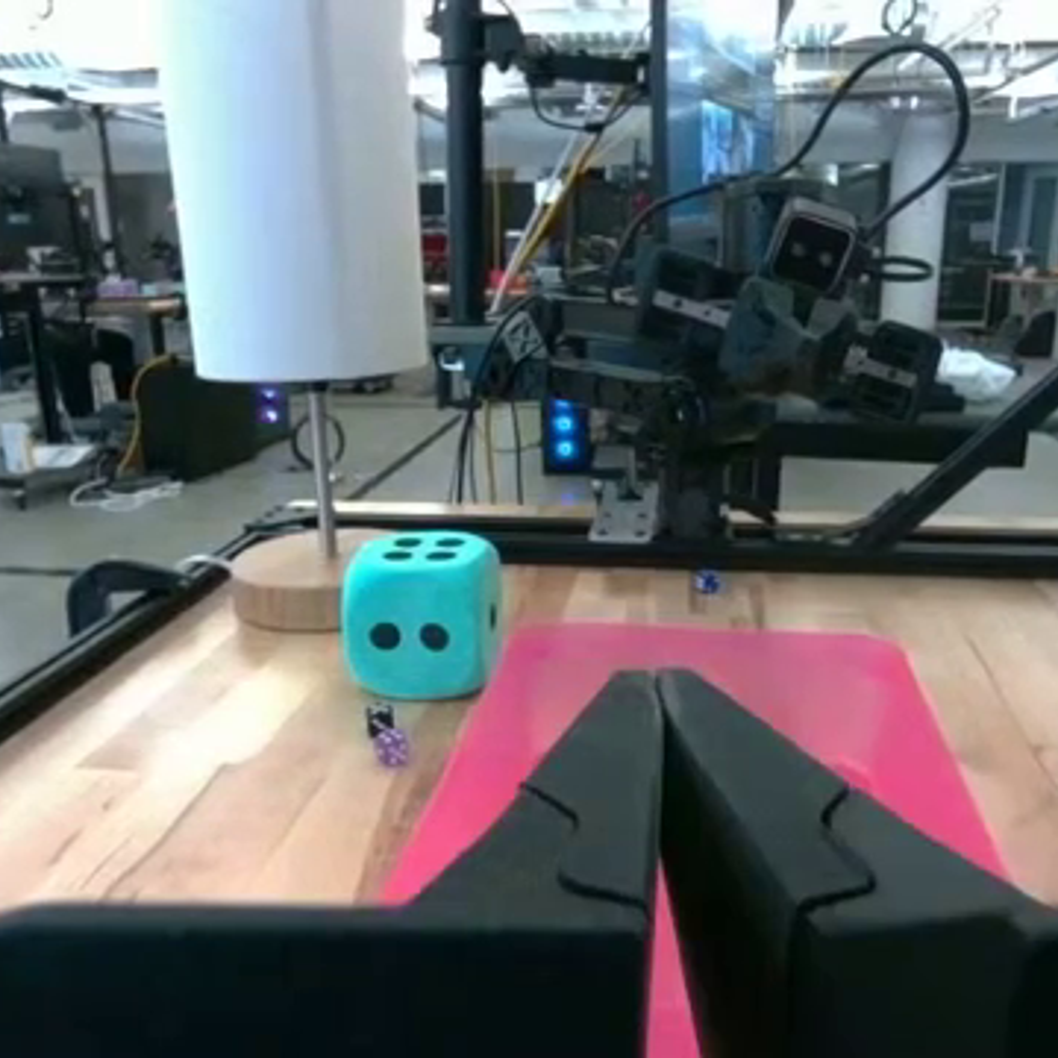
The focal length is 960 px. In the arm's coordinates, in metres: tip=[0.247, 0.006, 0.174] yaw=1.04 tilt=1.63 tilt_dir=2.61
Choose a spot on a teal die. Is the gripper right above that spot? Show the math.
Teal die: at (421, 603)
Where the gripper would land: below the image
Gap right in the image ≈ -0.097 m
Gap up in the image ≈ 0.396 m
Image right, in the arm's axes = (cos(yaw), sin(yaw)) = (cos(1.04), sin(1.04)) = (0.506, 0.862)
Image up, in the arm's axes = (-sin(yaw), cos(yaw)) = (-0.862, 0.506)
Move = gap right · image right + gap up · image up = -0.097 · (0.506, 0.862) + 0.396 · (-0.862, 0.506) = (-0.390, 0.117) m
Target = tip + move = (0.247, 0.006) + (-0.390, 0.117) = (-0.143, 0.123) m
Distance to move = √((-0.390)² + 0.117²) = 0.407 m
Lined up (within 0.02 m)? 0.407 ≥ 0.02, so no
